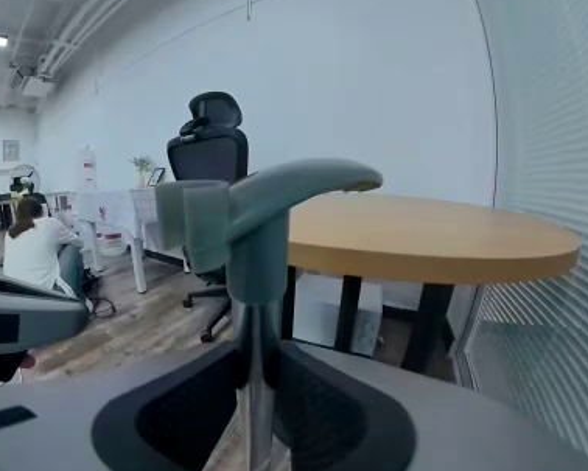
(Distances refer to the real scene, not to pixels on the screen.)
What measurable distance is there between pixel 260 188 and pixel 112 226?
1.79m

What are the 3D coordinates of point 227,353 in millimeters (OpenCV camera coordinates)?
(-27, 50, 90)

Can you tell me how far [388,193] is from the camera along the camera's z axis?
1108mm

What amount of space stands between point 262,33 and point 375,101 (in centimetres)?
89.9

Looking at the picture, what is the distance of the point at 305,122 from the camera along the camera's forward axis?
1.24 meters

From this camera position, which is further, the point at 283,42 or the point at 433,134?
the point at 283,42

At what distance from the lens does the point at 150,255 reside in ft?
7.13

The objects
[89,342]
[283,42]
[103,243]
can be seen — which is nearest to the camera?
[89,342]

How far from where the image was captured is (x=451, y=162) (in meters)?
0.96

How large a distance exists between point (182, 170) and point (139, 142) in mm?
1429

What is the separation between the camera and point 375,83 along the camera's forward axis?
1.04m

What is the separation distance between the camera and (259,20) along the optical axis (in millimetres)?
1230

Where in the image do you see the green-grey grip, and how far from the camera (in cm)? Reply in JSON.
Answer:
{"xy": [282, 201], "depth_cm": 7.8}

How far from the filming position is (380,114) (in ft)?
3.47

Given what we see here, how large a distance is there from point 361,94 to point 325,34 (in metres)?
0.43

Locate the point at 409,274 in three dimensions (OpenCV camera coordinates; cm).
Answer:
(9.2, 3.0, 17.9)

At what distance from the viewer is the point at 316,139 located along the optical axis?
1225mm

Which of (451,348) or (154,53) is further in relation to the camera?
(154,53)
